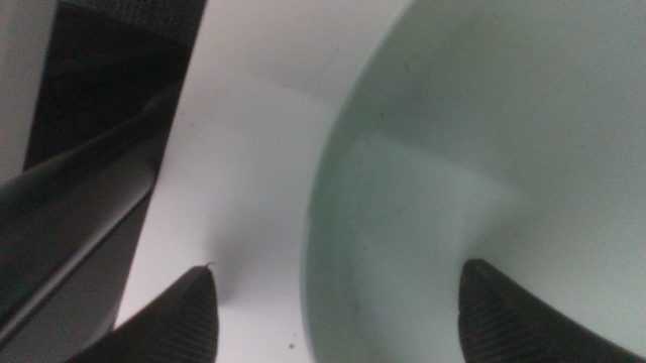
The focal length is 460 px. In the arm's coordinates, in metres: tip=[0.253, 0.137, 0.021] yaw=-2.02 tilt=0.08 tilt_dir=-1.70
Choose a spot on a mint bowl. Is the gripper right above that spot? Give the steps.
Mint bowl: pixel (474, 151)
Going straight down, the gripper lands at: (333, 277)
Gap right in the picture ≈ 0.038 m
Gap up in the picture ≈ 0.036 m
Picture right, in the arm's axes = (cos(yaw), sin(yaw)) = (cos(-2.02), sin(-2.02)) = (-0.434, -0.901)
Picture up, in the arm's axes = (-sin(yaw), cos(yaw)) = (0.901, -0.434)
Move = gap right × picture right + gap up × picture up = 0.038 × (-0.434, -0.901) + 0.036 × (0.901, -0.434) = (0.016, -0.050) m
Goal = tip + move = (0.253, 0.137) + (0.016, -0.050) = (0.269, 0.087) m
Length of the move = √(0.016² + (-0.050)²) = 0.052 m
Lined up (within 0.02 m)? 0.052 ≥ 0.02, so no
